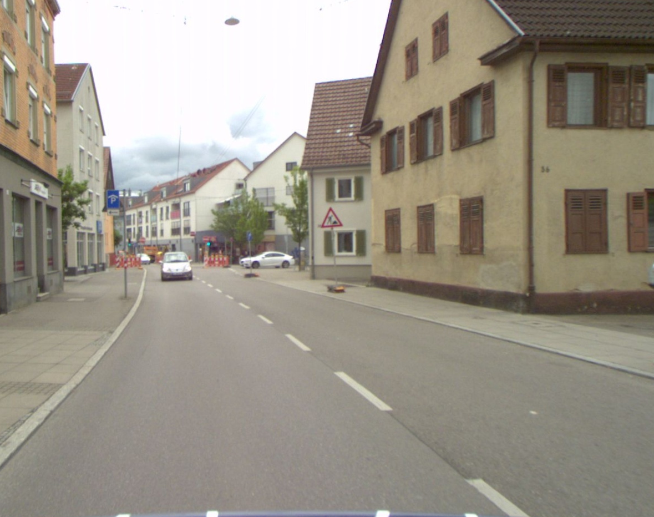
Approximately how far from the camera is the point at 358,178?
2417 cm

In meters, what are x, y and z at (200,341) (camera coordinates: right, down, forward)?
(-2.43, 1.55, 9.14)

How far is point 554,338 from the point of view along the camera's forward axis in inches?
382

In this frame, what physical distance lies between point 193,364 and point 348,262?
17363mm

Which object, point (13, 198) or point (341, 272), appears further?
point (341, 272)

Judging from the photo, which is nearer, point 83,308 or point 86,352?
point 86,352

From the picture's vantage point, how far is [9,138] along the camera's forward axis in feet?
39.5

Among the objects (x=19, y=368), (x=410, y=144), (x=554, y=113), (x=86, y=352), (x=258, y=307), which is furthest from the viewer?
(x=410, y=144)

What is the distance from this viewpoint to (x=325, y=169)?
2412cm

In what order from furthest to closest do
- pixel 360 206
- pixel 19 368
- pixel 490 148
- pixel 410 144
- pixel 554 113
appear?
1. pixel 360 206
2. pixel 410 144
3. pixel 490 148
4. pixel 554 113
5. pixel 19 368

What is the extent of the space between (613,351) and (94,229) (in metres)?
33.0

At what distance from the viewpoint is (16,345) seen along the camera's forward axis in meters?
8.07

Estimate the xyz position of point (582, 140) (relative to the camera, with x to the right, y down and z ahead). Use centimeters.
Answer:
(521, -253, 1243)

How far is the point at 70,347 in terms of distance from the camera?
8181mm

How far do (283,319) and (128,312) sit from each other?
14.8 feet

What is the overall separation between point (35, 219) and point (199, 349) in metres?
10.00

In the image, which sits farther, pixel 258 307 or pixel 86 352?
pixel 258 307

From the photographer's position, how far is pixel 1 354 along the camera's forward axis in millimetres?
7373

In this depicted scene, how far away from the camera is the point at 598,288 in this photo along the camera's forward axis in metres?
12.6

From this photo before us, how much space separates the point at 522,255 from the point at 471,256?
5.60 ft

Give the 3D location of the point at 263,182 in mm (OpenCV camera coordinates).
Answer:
(-8192, -9142, 60591)

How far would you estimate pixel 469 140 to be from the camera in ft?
46.1

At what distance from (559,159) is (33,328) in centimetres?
1210
